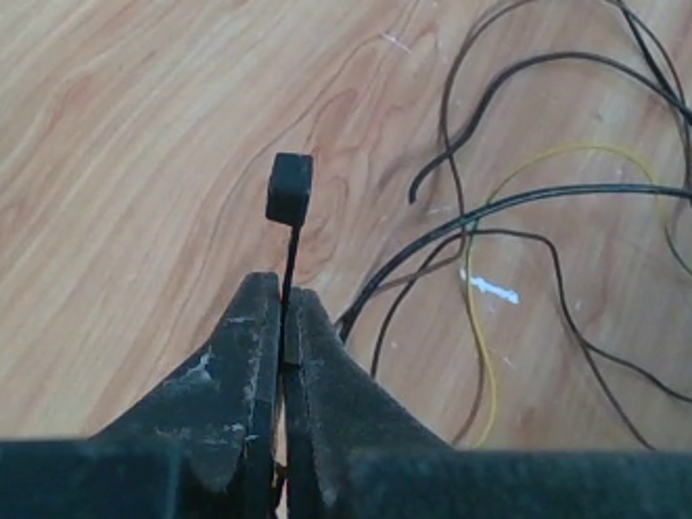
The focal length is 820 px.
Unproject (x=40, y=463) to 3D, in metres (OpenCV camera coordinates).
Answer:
(-0.013, 0.008, 0.033)

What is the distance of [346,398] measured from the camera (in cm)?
9.2

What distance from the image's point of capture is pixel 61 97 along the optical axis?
0.254 meters

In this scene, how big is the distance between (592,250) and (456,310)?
0.074m

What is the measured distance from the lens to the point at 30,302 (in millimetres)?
232

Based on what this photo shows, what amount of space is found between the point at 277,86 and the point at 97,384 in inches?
4.87

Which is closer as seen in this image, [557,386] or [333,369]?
[333,369]

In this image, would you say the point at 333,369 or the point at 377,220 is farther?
the point at 377,220

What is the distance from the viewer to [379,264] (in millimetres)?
290

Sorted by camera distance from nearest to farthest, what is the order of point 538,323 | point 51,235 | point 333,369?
point 333,369, point 51,235, point 538,323

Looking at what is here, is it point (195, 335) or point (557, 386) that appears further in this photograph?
point (557, 386)

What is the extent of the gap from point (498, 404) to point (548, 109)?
0.432 ft

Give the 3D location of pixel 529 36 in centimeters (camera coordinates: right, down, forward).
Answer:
(8.1, -9.8, 36.0)

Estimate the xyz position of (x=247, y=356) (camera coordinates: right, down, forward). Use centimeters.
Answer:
(-1.3, 1.2, 10.5)

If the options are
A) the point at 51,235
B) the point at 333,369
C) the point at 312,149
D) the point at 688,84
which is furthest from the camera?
the point at 688,84

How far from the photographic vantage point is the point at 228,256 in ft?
0.870

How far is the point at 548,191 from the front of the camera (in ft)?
1.099

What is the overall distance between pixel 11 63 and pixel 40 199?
0.047 m

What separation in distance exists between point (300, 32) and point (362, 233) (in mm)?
82

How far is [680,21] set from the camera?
41.1cm

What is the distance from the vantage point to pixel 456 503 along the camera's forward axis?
3.4 centimetres

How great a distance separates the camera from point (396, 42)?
325 millimetres

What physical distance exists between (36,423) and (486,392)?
5.96 inches
